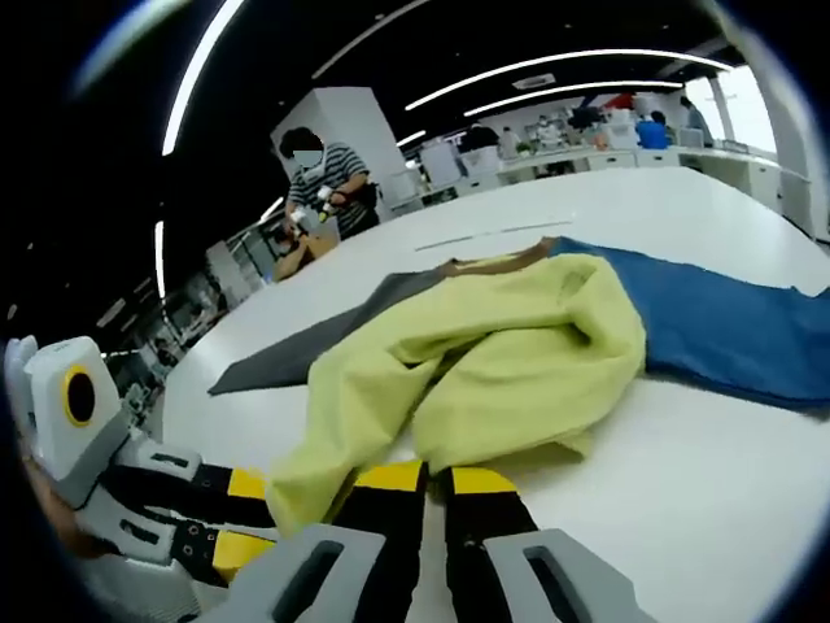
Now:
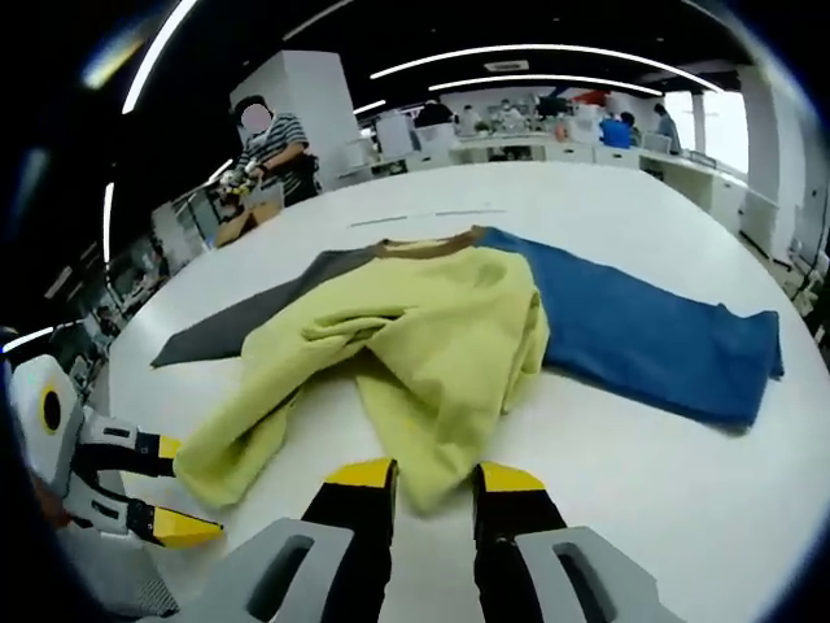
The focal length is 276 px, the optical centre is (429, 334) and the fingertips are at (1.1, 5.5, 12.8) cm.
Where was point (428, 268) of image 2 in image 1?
[505, 281]
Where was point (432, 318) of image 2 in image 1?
[518, 331]
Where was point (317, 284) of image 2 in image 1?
[386, 307]
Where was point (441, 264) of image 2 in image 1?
[519, 276]
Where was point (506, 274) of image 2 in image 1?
[590, 279]
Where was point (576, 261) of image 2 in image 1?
[654, 262]
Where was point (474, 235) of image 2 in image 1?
[546, 246]
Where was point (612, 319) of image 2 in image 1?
[702, 316]
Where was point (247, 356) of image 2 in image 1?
[313, 382]
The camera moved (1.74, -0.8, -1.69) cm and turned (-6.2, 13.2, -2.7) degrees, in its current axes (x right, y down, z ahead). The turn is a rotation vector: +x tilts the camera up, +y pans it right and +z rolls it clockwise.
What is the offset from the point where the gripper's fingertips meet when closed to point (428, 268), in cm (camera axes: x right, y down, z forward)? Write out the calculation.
Match in image 1: (505, 281)
Lens distortion: too large to triangulate
Depth ≈ 26.5 cm
Right of the camera ≈ -0.1 cm
Down from the camera ≈ -6.5 cm
From the fingertips = (right, down, depth) − fingertips = (-0.1, -6.5, 26.5) − (1.1, 5.5, 12.8) = (-1.2, -12.0, 13.7) cm
Between the fingers? no
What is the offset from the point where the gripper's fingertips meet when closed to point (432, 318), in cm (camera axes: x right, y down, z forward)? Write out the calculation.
Match in image 1: (518, 331)
Lens distortion: too large to triangulate
Depth ≈ 15.0 cm
Right of the camera = (x − centre x) × depth / focal length = (432 − 429) × 15.0 / 276 = 0.2 cm
Down from the camera = (y − centre y) × depth / focal length = (318 − 334) × 15.0 / 276 = -0.9 cm
From the fingertips = (right, down, depth) − fingertips = (0.2, -0.9, 15.0) − (1.1, 5.5, 12.8) = (-0.9, -6.4, 2.2) cm
Between the fingers? no
